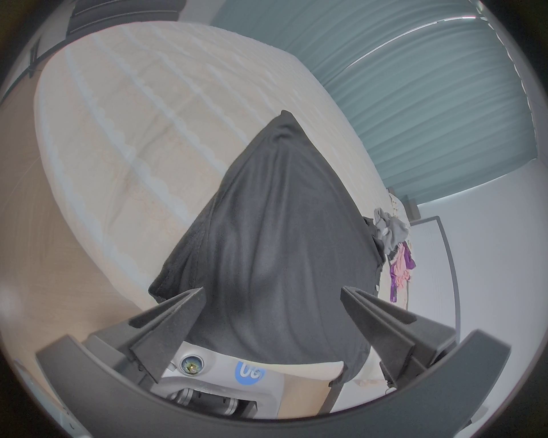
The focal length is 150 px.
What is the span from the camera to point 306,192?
27.9 cm

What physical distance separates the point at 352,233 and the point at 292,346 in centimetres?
30.5

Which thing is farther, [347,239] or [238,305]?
[347,239]

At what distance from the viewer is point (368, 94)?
0.97 metres

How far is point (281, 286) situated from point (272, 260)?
42 mm

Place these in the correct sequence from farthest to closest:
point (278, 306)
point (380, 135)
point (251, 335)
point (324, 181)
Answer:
point (380, 135) > point (324, 181) > point (278, 306) > point (251, 335)

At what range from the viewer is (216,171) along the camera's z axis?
0.586 ft

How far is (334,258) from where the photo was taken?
29.5 cm

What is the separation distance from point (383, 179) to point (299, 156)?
1.75 metres

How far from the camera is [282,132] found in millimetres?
283

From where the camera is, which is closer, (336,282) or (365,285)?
(336,282)

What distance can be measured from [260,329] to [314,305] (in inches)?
4.40

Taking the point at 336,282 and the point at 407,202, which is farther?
the point at 407,202

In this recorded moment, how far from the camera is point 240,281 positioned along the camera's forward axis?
16.2 cm

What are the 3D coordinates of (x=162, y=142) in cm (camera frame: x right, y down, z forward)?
(-13.1, -9.0, 13.9)

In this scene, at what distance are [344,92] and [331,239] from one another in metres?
1.55

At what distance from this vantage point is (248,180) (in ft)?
0.66

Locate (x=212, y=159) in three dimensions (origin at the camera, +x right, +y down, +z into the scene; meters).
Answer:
(-0.079, -0.077, 0.178)

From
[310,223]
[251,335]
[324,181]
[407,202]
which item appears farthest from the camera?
[407,202]

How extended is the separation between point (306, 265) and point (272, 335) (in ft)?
0.39

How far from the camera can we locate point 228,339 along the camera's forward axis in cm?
13.9

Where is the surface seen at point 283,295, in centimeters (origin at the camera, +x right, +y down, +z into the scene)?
(1.5, 10.9, 19.7)

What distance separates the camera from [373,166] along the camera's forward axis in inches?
40.72
